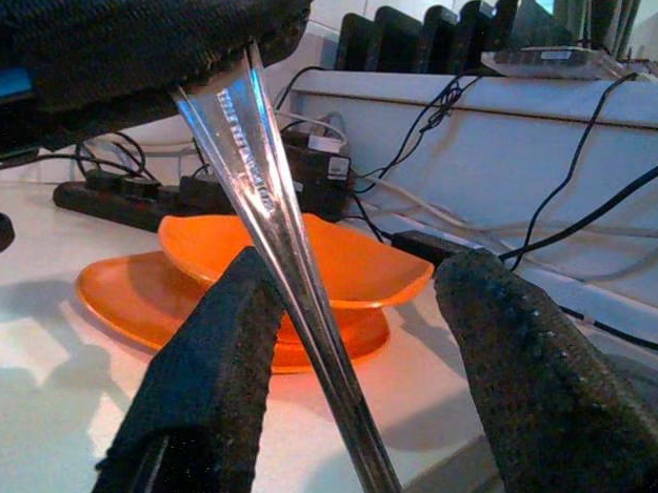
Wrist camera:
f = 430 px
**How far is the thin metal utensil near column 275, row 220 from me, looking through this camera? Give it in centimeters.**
8.3 centimeters.

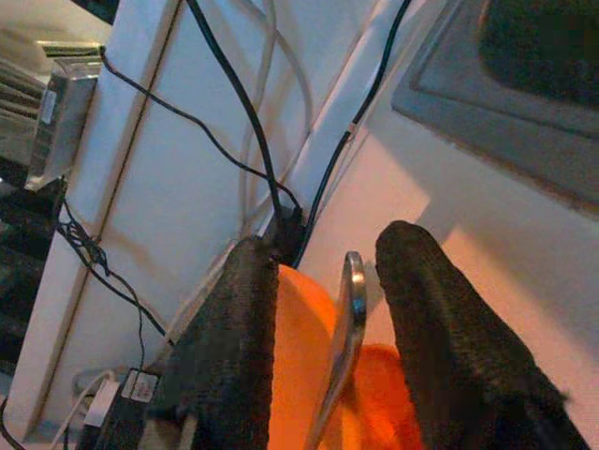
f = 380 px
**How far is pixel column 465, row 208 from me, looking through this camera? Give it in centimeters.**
18.1 centimeters.

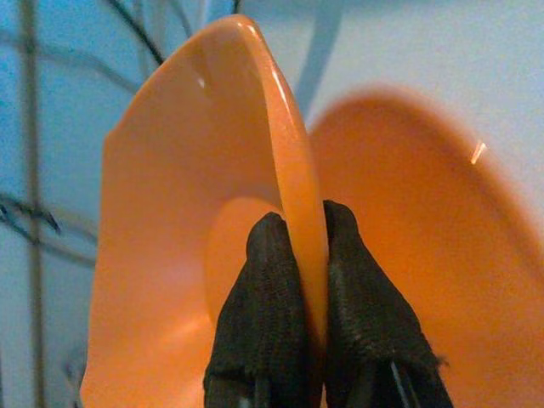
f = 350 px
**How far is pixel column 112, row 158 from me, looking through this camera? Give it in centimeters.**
20.6 centimeters.

